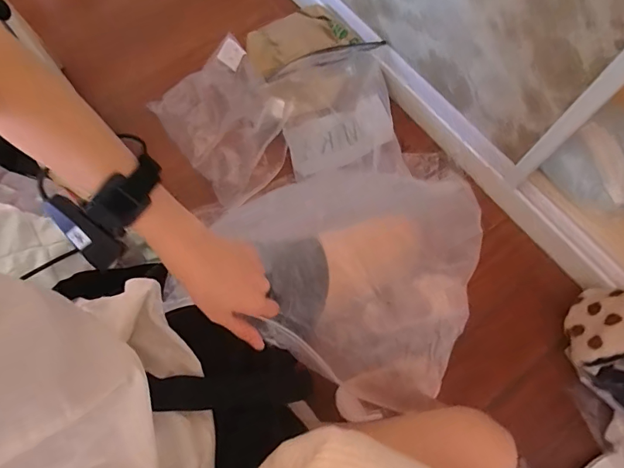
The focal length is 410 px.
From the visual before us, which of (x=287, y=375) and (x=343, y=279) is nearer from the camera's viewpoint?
(x=287, y=375)

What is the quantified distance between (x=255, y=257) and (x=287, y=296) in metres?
0.087

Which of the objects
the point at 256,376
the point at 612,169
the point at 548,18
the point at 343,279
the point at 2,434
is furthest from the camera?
the point at 612,169

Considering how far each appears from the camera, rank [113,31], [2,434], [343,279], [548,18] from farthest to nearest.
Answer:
[113,31]
[548,18]
[343,279]
[2,434]

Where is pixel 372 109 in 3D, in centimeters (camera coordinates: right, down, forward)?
(14.5, -30.1, 99.6)

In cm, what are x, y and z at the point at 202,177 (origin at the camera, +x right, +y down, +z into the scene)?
(-26.9, -13.9, 101.6)

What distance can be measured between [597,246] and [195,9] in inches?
52.23

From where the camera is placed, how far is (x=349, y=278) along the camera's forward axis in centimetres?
50.6

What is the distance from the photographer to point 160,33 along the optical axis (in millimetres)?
1348

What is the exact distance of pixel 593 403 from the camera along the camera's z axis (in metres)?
0.913

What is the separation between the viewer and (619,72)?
0.652m

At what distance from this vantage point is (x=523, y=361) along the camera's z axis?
927 millimetres

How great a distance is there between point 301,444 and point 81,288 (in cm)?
26.9

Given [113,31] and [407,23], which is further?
[113,31]

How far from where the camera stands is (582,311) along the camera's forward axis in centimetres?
92.7

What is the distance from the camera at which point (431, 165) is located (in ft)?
3.496

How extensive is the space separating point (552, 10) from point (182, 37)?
1.059 metres

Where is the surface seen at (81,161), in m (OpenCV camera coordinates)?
(-0.182, -0.057, 0.325)

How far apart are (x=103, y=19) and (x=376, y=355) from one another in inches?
55.03

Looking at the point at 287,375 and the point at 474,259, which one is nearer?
the point at 287,375

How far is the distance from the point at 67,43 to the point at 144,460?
1.319 meters

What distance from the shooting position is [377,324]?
20.01 inches

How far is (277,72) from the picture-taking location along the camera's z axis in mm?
1020
